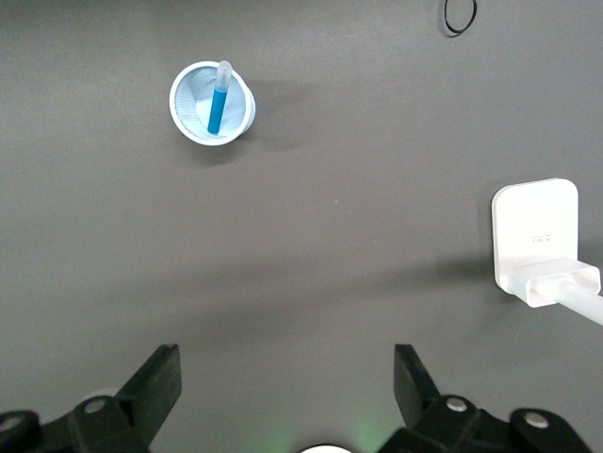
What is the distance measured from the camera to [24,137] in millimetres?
507

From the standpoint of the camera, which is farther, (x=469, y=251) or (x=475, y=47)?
(x=469, y=251)

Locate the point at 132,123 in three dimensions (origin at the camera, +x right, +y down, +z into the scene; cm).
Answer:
(-23.9, -14.5, 50.4)

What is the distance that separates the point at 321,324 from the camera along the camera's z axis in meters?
0.578

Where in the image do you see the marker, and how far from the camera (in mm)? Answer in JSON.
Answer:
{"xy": [219, 101], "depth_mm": 431}

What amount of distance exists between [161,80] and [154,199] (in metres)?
0.165

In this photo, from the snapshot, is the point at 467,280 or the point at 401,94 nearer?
the point at 401,94

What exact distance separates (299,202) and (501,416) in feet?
1.670

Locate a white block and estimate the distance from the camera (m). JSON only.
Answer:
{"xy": [539, 235], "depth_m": 0.533}

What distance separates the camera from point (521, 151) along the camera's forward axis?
51.9 centimetres

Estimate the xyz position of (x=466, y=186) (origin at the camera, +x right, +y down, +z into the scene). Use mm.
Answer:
(238, -60, 530)

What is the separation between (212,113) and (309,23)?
17.7 centimetres

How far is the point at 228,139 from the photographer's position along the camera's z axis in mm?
419

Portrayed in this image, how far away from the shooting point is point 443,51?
48.7 cm

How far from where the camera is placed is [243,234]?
543 millimetres

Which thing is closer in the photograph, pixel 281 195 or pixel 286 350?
pixel 281 195

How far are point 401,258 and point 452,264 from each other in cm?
8.0

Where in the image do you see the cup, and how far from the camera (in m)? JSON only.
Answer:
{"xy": [190, 105], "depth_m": 0.472}

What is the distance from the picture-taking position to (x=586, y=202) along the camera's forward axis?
537mm

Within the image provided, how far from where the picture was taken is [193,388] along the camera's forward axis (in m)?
0.604
